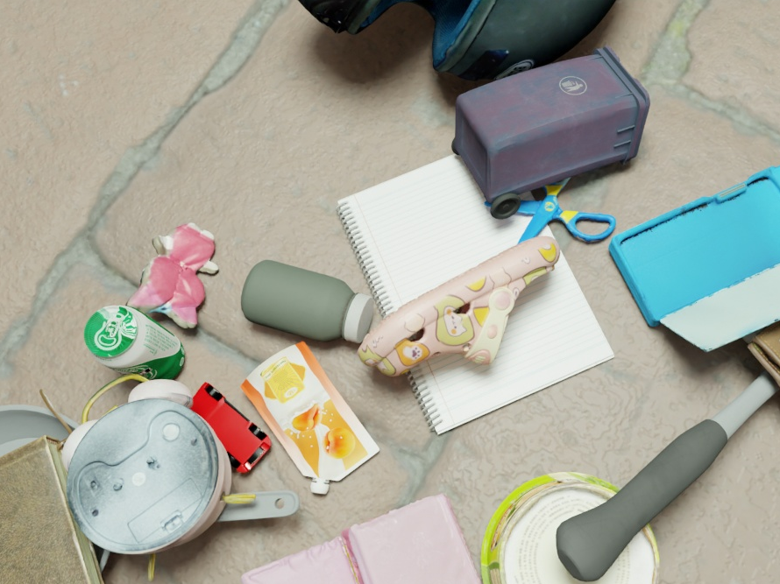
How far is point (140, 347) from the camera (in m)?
0.67
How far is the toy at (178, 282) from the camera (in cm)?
74.4
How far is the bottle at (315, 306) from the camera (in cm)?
72.0
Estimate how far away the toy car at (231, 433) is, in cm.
70.9
